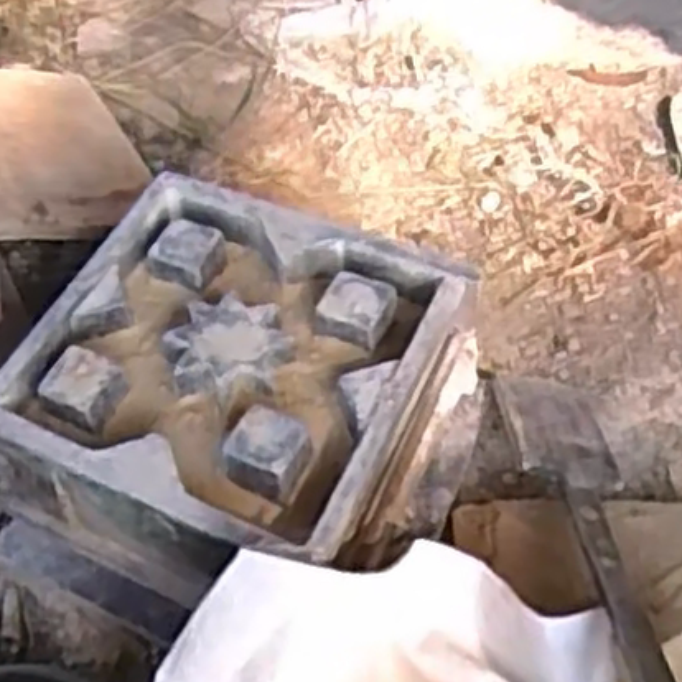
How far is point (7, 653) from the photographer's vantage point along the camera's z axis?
67.3 cm

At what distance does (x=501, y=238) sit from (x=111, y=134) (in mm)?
358

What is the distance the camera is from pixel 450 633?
0.635 metres

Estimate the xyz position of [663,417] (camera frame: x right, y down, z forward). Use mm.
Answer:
(210, 46, 769)

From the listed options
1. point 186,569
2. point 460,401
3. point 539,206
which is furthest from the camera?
point 539,206

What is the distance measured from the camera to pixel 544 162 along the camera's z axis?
0.924 meters

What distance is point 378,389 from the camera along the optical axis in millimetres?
627

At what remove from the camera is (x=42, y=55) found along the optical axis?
102.1 cm

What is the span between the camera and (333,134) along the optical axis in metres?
0.970

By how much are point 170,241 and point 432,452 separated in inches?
8.56

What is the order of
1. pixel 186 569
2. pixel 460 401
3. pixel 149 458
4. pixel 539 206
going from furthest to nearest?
pixel 539 206 > pixel 460 401 > pixel 186 569 > pixel 149 458

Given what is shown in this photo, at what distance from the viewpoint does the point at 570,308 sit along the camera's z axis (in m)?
0.832

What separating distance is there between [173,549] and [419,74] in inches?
21.26

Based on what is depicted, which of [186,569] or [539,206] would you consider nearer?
[186,569]

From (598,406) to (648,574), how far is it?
0.128 meters

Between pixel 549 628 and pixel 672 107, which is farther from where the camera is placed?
pixel 672 107

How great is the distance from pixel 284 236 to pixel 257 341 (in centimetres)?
8.6

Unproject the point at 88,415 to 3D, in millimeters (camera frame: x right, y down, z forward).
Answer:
(-149, 44, 631)

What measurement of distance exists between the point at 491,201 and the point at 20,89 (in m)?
0.425

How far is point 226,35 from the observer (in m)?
1.043

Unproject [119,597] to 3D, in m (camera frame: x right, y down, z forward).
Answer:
(-0.139, 0.156, 0.684)

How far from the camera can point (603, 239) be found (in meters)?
0.861

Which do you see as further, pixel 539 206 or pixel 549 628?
pixel 539 206
